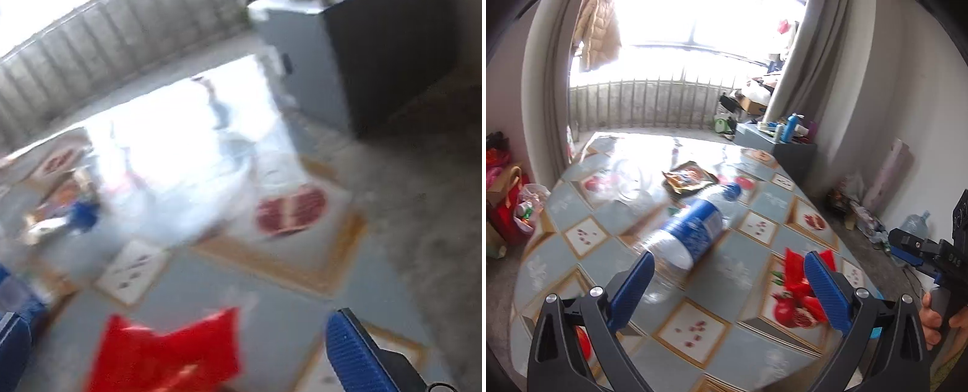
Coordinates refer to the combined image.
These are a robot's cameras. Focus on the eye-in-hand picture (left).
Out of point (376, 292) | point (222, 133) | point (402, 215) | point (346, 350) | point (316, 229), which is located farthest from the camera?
point (402, 215)

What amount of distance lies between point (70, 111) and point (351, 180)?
1926 mm

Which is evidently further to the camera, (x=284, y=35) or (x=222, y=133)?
(x=284, y=35)

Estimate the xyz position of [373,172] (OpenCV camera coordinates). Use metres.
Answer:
(0.343, -0.061, 0.942)

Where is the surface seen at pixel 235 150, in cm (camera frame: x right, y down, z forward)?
(-0.5, -4.2, 35.9)

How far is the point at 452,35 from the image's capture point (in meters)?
1.078

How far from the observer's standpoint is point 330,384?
17.6 centimetres

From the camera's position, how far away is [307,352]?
194mm

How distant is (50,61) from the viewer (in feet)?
6.576

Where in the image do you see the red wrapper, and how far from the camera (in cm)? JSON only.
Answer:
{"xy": [164, 365], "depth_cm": 19.5}

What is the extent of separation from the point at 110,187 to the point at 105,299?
0.155m

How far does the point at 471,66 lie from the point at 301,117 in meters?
0.653

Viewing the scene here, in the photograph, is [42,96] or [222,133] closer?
[222,133]

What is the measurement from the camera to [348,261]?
23.1cm

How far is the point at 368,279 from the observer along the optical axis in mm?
217

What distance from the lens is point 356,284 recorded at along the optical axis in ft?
0.713

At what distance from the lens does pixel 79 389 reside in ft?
0.716

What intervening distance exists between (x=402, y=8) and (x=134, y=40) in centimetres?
162.7
